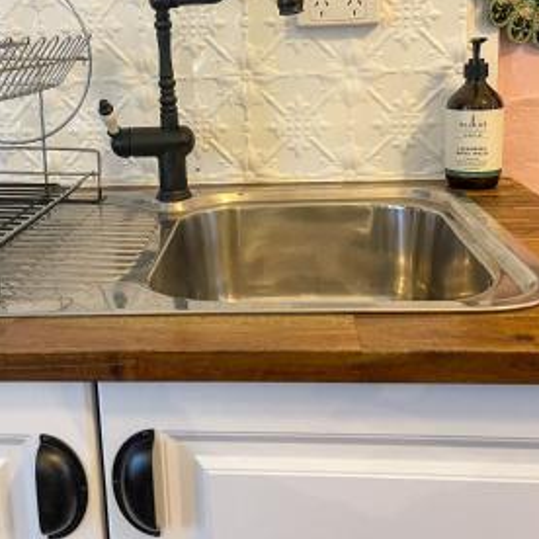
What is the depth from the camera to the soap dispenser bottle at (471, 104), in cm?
107.2
